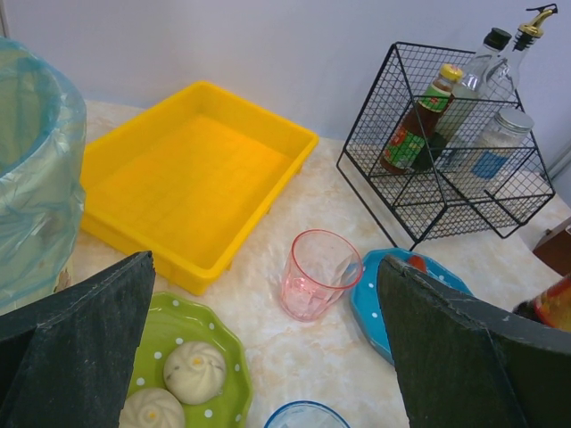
(1) Given that the green plate at pixel (x=183, y=320) won't move, must the blue plate at pixel (x=364, y=299) go left or right to reach it?
Solution: left
(2) After the gripper moves 0.3 meters in its pointing direction, are the fingertips beyond the point level with the blue plate at pixel (x=364, y=299)?
Solution: Yes.
(3) If the gripper were moved 0.04 meters forward, would its fingertips stop short of the green plate at pixel (x=183, y=320)?
Solution: Yes.
